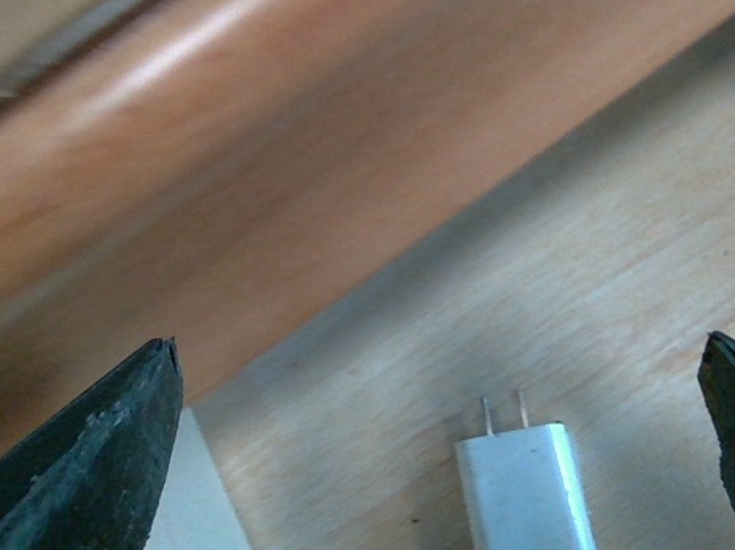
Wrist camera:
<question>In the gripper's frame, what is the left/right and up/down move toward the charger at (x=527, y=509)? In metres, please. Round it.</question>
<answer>Right: 0.04 metres, then down: 0.11 metres.</answer>
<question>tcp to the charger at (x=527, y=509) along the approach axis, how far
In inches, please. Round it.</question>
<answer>2 inches.</answer>
